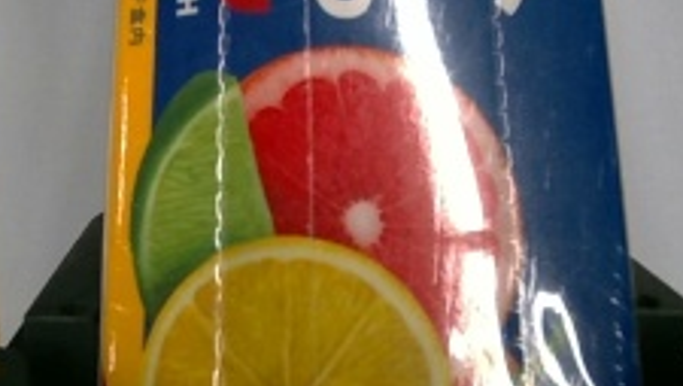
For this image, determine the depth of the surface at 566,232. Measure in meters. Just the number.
0.074
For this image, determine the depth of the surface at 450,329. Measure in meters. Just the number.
0.070
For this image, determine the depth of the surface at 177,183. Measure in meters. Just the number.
0.071
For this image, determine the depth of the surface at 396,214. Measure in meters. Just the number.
0.072
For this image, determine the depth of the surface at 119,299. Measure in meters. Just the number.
0.069
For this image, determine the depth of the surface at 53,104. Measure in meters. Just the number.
0.265
